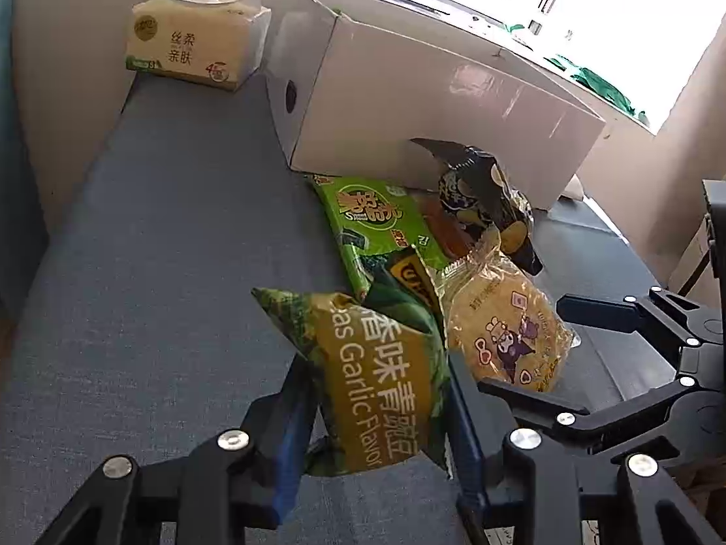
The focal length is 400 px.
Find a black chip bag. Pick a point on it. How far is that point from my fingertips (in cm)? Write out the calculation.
Where the fingertips would meet: at (378, 364), depth ≈ 13.1 cm
Black chip bag: at (476, 191), depth ≈ 23.9 cm
Forward = object depth - fingertip depth = 23.9 - 13.1 = 10.8 cm
Right of the fingertips ≈ 5.9 cm
Down from the fingertips ≈ -7.6 cm
Total distance = √(forward² + right² + down²) = √(10.8² + 5.9² + (-7.6)²) = 14.5 cm
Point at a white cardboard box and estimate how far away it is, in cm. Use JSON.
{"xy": [363, 76], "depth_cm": 25.1}
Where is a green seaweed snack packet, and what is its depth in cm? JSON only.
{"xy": [374, 217], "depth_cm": 26.1}
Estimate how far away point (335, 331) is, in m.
0.097
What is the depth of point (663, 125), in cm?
66.8
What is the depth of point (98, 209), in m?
0.196
